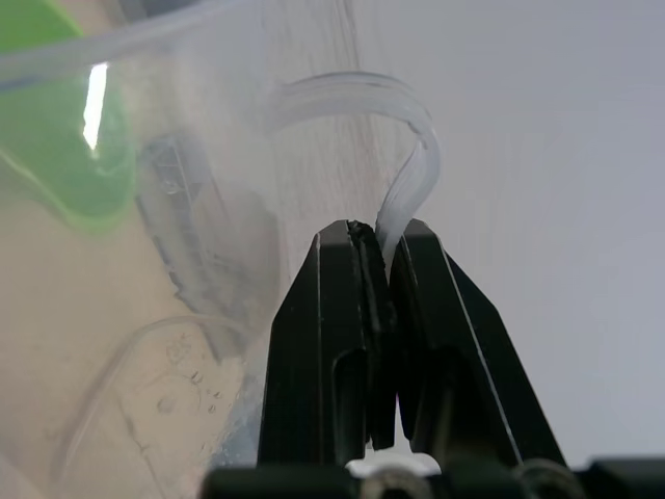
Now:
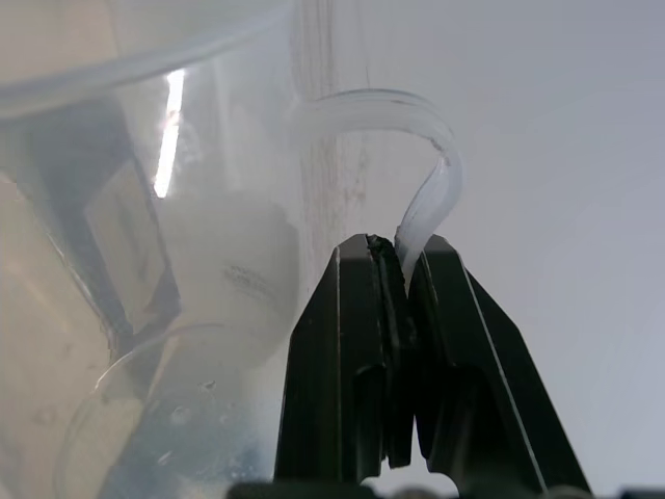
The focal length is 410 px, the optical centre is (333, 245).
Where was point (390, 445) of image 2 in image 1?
on the gripper
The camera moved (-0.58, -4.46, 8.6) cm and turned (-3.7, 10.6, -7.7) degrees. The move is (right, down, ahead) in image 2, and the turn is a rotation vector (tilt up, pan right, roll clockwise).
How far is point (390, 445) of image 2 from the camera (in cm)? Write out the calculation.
Same point in image 1: it moves with the camera, so can't triangulate
Estimated depth ≈ 6.7 cm
